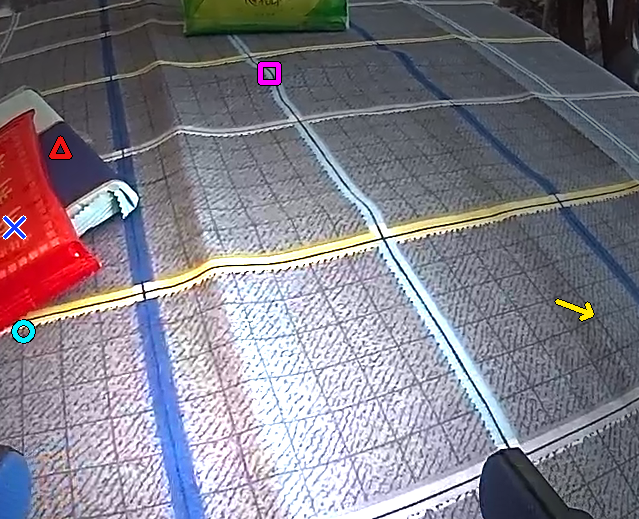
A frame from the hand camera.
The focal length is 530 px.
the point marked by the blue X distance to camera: 19.6 centimeters.
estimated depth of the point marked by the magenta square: 34.4 centimeters.
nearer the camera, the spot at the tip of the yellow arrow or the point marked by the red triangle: The spot at the tip of the yellow arrow.
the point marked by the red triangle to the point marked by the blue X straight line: 6.3 centimeters.
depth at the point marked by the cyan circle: 18.5 centimeters.
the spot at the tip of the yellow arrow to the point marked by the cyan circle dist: 23.3 centimeters.
